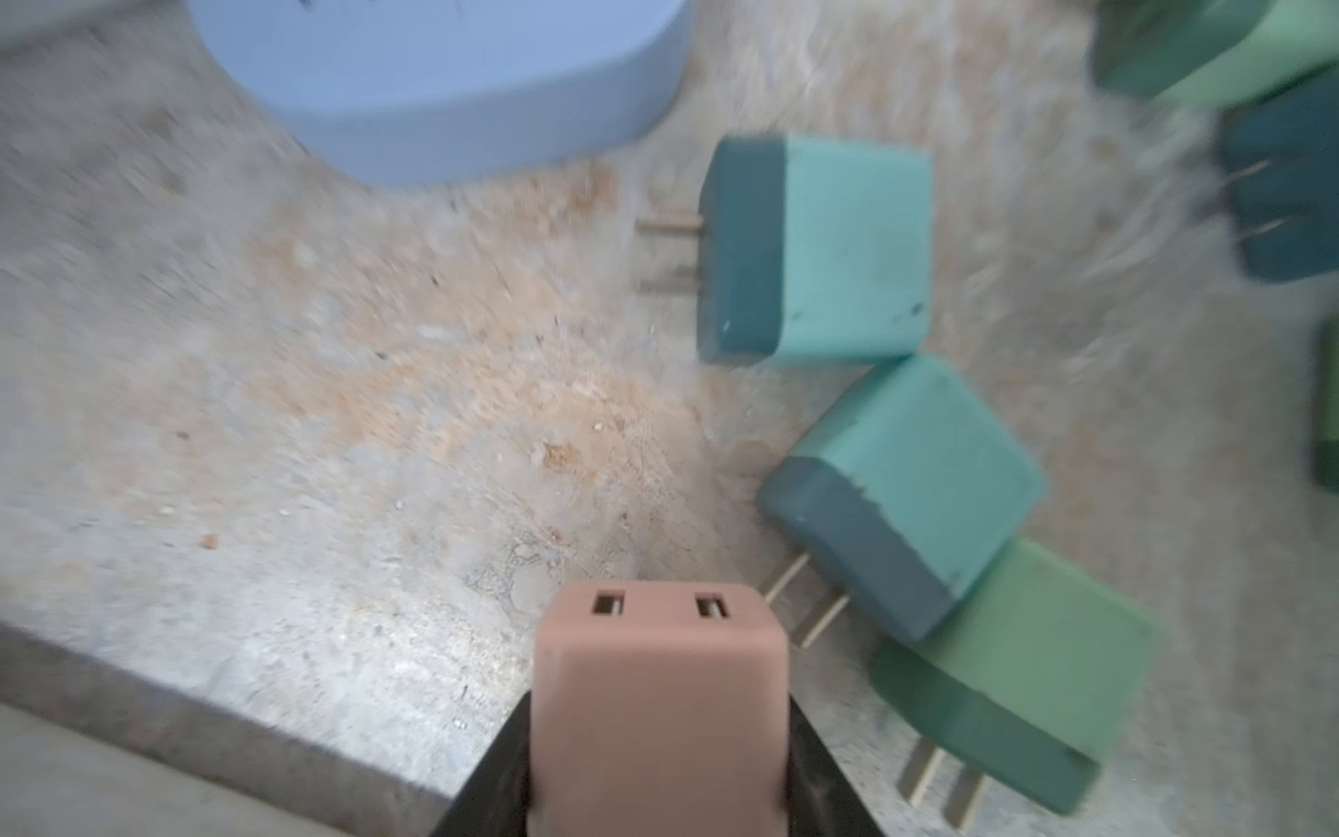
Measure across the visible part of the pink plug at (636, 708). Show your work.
Physical span ~ 3.9 cm
Edge pixels: (530, 708), (788, 710)
Span in the image = sqrt((788 - 530)**2 + (710 - 708)**2) = 258 px
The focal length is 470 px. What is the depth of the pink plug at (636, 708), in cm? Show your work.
Distance from the camera = focal length * physical span / span in the image = 470 * 3.9 / 258 = 7.1 cm
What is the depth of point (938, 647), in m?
0.102
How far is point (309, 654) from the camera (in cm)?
11.8
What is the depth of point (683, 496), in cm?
12.1
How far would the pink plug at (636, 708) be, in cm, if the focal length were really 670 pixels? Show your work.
Distance from the camera = focal length * physical span / span in the image = 670 * 3.9 / 258 = 10.1 cm
